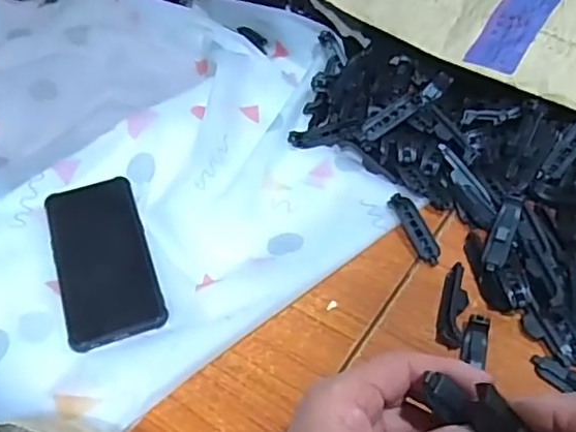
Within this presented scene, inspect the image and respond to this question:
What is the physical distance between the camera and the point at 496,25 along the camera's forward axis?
575 mm

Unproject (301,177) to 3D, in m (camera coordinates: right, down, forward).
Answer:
(0.013, -0.037, 0.577)

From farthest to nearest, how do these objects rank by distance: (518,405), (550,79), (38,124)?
(38,124), (550,79), (518,405)

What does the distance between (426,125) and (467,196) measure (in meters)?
0.083

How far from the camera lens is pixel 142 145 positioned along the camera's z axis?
57.4cm

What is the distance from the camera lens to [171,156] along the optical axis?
0.572 m

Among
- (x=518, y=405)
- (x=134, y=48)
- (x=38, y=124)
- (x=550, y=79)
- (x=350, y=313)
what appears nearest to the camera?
(x=518, y=405)

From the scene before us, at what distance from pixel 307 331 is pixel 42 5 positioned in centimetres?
61.9

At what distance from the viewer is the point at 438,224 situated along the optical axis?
0.533m

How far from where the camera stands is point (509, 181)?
21.50 inches

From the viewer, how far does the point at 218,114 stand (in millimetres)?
604

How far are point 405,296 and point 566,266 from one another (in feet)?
0.410

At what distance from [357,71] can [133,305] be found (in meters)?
0.325

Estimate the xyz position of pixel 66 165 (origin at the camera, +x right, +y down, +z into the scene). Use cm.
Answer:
(-20.3, -4.6, 55.6)

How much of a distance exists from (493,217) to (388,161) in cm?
10.8

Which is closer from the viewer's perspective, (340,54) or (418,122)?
(418,122)

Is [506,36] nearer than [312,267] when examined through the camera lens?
No

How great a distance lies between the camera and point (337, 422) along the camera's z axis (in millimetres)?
271

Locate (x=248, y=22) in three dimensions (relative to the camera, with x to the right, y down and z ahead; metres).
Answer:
(-0.047, -0.233, 0.729)

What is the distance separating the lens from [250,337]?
18.33 inches

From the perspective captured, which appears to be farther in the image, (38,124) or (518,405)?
(38,124)

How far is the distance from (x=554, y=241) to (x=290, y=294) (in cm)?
21.8

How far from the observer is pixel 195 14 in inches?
30.05
